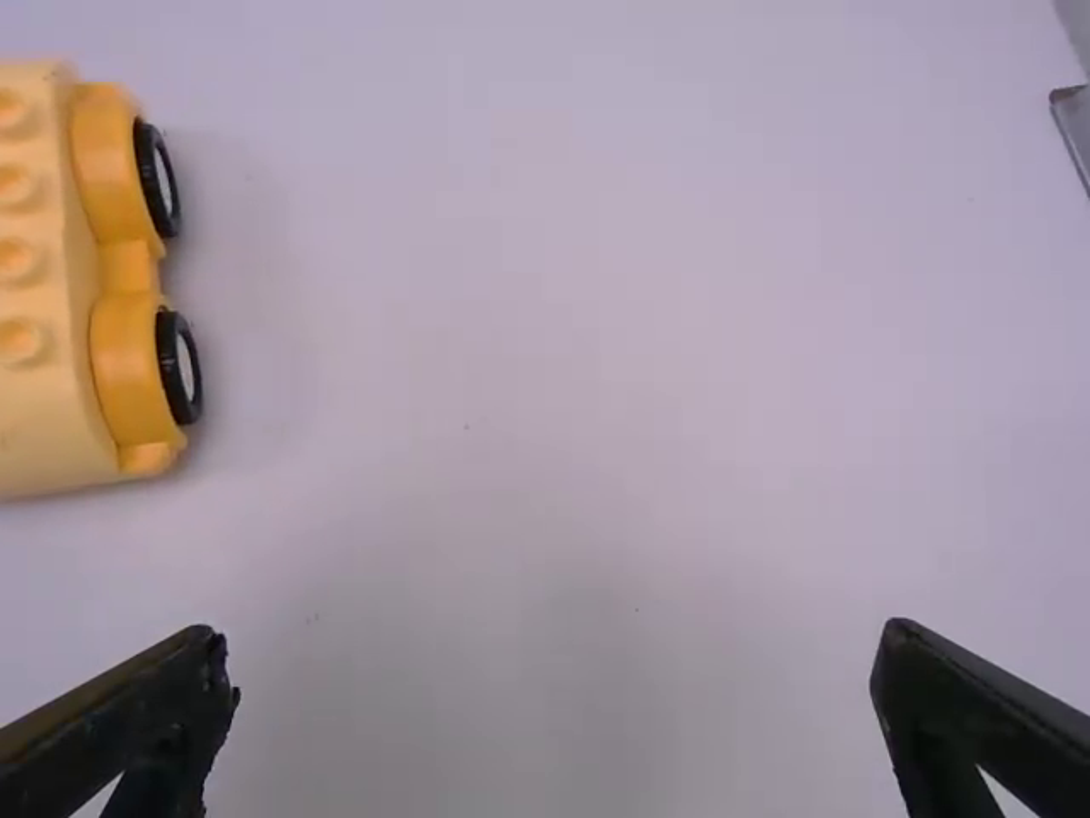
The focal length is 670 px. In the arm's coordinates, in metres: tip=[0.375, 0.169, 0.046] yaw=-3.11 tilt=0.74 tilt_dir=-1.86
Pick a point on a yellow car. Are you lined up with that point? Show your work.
Yellow car: pixel (77, 282)
Where the gripper would land, going straight down: (465, 626)
Offset right in the image ≈ -0.085 m
Offset up in the image ≈ 0.069 m
Image right, in the arm's axes = (cos(yaw), sin(yaw)) = (cos(-3.11), sin(-3.11)) = (-1.000, -0.032)
Image up, in the arm's axes = (-sin(yaw), cos(yaw)) = (0.032, -1.000)
Move = offset right * image right + offset up * image up = -0.085 * (-1.000, -0.032) + 0.069 * (0.032, -1.000) = (0.087, -0.066) m
New position = tip + move = (0.375, 0.169) + (0.087, -0.066) = (0.462, 0.103) m
Distance to move = sqrt(0.087^2 + (-0.066)^2) = 0.109 m
Lined up (within 0.02 m)? 0.109 >= 0.02, so no
